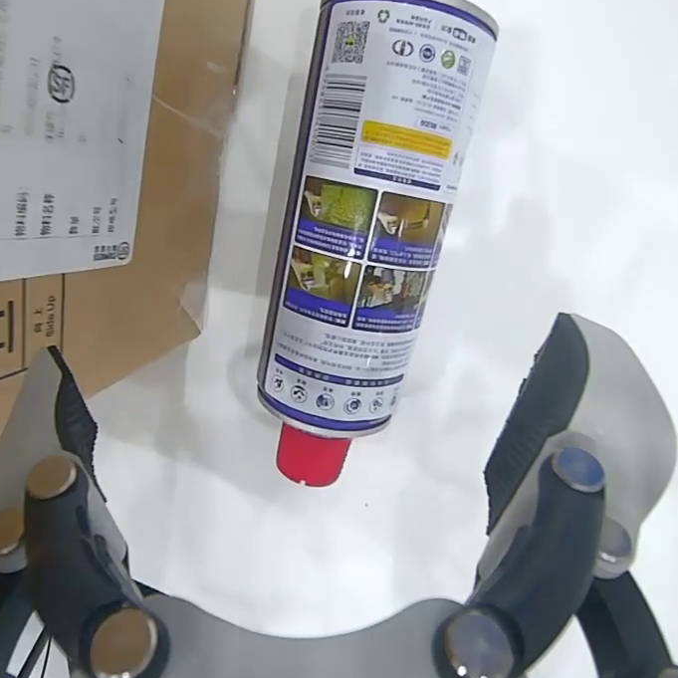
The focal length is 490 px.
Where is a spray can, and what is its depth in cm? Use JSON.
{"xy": [373, 210], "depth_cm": 16.7}
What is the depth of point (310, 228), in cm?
17.7
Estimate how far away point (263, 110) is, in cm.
23.6
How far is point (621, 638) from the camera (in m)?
0.070
